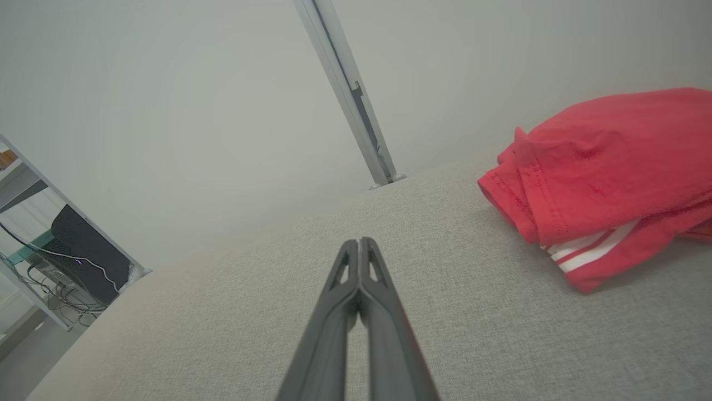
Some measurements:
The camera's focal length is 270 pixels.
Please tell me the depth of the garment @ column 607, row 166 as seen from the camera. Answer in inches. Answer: 7.6 in.
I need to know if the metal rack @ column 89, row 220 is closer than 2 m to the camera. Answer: Yes.
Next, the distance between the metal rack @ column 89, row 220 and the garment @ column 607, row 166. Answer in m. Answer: 1.384 m.
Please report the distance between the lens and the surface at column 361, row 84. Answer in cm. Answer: 66.7 cm.
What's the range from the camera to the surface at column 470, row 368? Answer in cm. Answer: 18.9 cm.
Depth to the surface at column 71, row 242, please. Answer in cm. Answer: 133.5 cm.
